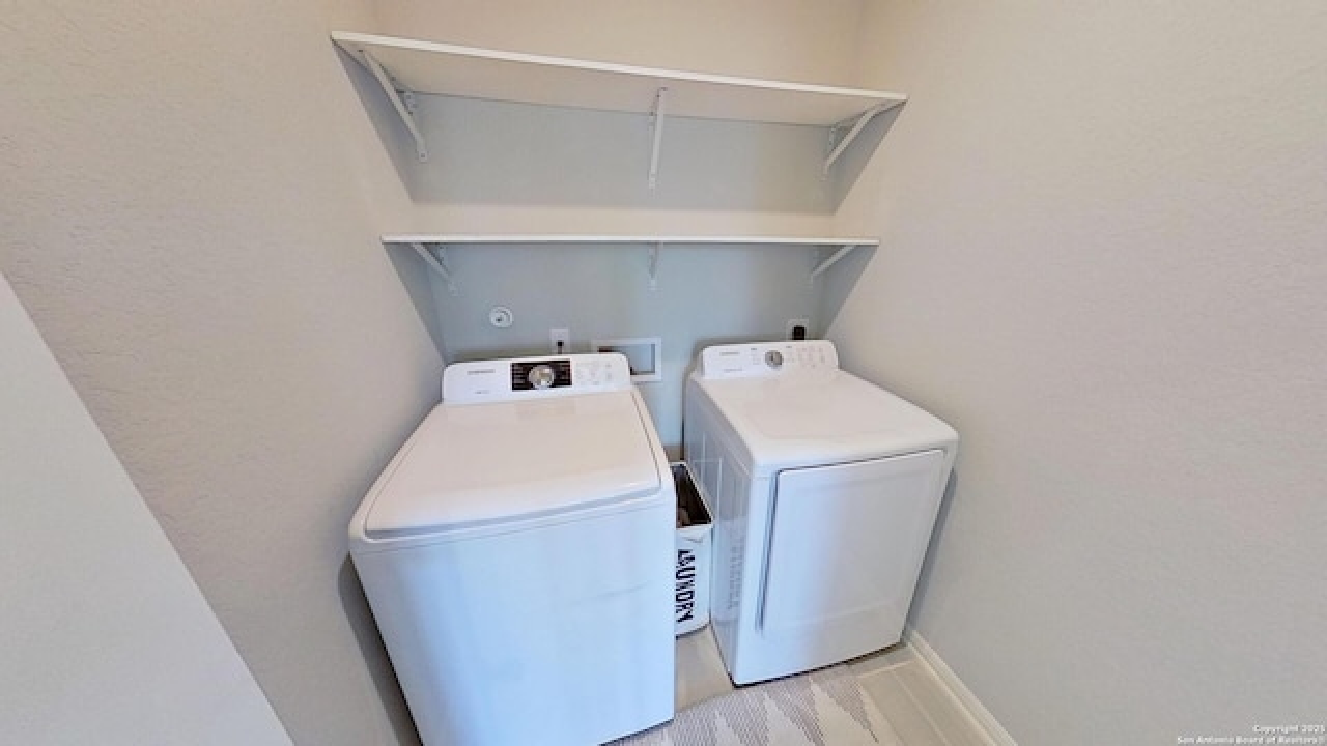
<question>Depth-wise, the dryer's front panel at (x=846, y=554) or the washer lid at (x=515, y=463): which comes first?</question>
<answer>washer lid</answer>
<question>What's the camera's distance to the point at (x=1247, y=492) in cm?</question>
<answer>78.6</answer>
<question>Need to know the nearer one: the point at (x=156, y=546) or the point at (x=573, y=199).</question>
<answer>point at (x=156, y=546)</answer>
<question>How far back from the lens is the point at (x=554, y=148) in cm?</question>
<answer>141.8</answer>
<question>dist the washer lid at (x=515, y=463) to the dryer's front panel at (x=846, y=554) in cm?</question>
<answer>83.8</answer>
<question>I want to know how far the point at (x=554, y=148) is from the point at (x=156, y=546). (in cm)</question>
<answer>124.5</answer>
